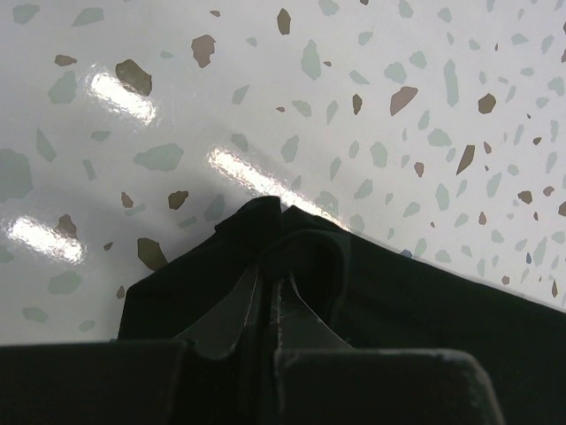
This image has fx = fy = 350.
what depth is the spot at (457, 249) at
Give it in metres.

Roughly 0.27 metres.

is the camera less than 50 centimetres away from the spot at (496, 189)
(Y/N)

Y

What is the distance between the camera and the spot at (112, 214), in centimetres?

18 centimetres or so.

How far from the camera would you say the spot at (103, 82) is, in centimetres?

Its depth is about 17 centimetres.

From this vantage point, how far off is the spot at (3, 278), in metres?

I'd estimate 0.16 metres.

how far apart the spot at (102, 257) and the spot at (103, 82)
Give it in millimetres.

Looks like 87 millimetres.

